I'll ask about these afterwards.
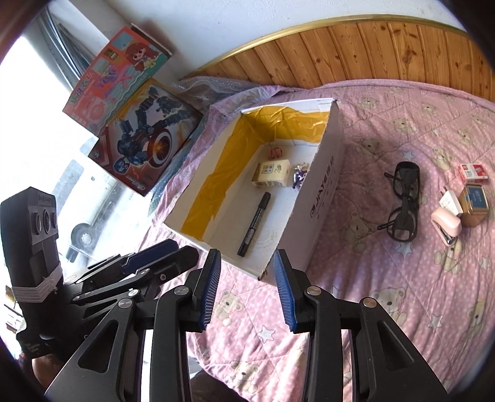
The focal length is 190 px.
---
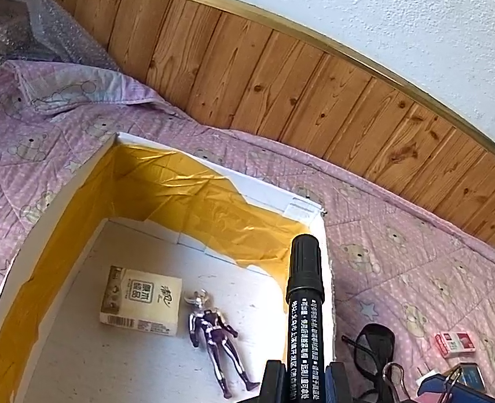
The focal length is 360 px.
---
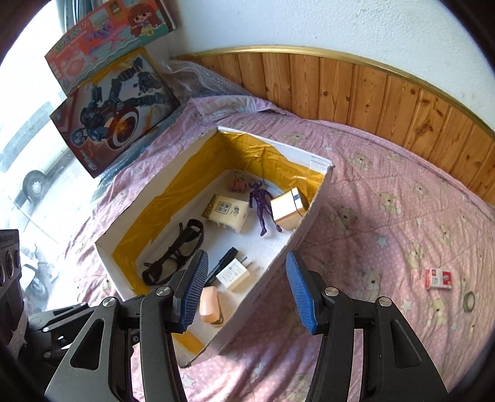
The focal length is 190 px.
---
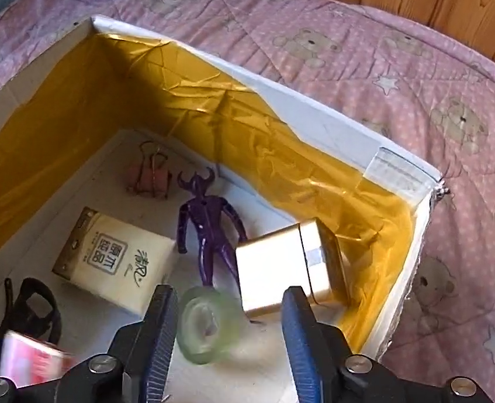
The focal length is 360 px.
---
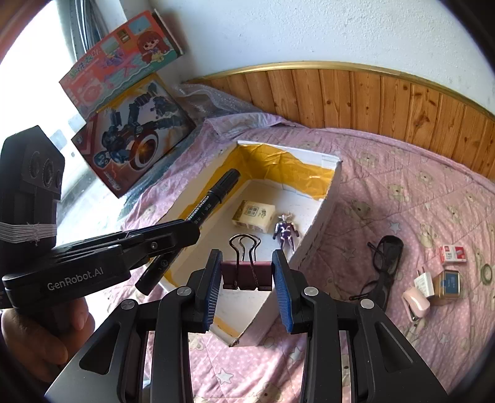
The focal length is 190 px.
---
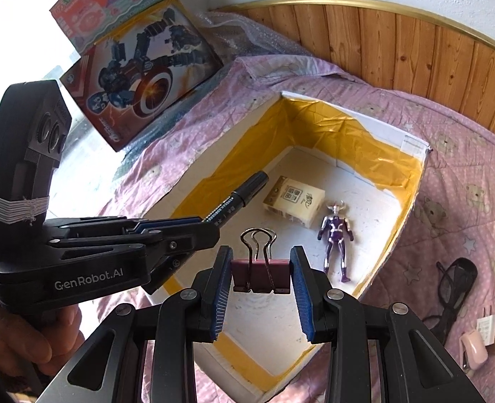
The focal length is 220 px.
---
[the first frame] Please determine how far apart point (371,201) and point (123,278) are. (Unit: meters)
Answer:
The vector from point (371,201) to point (123,278) has a length of 0.353 m.
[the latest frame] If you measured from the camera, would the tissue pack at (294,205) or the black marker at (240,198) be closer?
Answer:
Checking the tissue pack at (294,205) against the black marker at (240,198), the one with less depth is the black marker.
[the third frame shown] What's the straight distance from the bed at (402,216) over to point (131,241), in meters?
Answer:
As the crow flies, the bed at (402,216) to point (131,241) is 0.519 m.
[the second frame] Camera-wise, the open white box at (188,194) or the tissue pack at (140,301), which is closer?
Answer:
In the comparison between the open white box at (188,194) and the tissue pack at (140,301), the closer to the camera is the tissue pack.
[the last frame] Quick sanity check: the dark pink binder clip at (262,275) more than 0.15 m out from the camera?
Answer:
Nope.
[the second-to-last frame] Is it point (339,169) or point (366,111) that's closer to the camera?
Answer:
Between point (339,169) and point (366,111), the one more in the foreground is point (339,169).
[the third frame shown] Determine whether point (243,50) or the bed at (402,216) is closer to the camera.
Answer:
Of point (243,50) and the bed at (402,216), nearest the camera position is the bed at (402,216).
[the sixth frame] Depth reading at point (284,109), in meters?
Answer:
The z-distance from the camera to point (284,109) is 0.317 m.
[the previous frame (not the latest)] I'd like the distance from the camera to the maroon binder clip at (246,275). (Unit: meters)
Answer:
Relative to the camera, the maroon binder clip at (246,275) sits at a depth of 0.113 m.
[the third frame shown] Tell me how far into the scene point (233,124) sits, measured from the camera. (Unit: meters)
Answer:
From the lens, point (233,124) is about 0.547 m away.
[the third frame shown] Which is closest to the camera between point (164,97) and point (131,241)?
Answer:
Between point (164,97) and point (131,241), the lens is nearest to point (131,241).
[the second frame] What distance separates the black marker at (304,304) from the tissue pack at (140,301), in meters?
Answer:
The tissue pack at (140,301) lies at a distance from the black marker at (304,304) of about 0.223 m.
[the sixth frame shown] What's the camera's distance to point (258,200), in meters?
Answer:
From the lens, point (258,200) is about 0.351 m away.
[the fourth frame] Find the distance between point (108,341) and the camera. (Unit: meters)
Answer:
The camera sees point (108,341) at a depth of 0.218 m.
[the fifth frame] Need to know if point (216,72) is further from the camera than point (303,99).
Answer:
Yep.
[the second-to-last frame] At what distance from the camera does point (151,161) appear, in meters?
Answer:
Point (151,161) has a depth from the camera of 0.675 m.
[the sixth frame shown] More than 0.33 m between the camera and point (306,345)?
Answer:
Nope.
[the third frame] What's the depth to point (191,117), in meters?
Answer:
The image puts point (191,117) at a depth of 0.598 m.
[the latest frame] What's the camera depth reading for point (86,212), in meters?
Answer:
The camera depth at point (86,212) is 0.481 m.
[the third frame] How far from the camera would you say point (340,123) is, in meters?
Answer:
Measured from the camera, point (340,123) is 0.476 m away.
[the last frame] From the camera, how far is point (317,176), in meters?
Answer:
The depth of point (317,176) is 0.343 m.
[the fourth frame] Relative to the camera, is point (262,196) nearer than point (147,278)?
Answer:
Nope.
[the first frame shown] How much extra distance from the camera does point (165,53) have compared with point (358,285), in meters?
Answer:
Relative to the camera, point (165,53) is deeper than point (358,285) by 0.374 m.
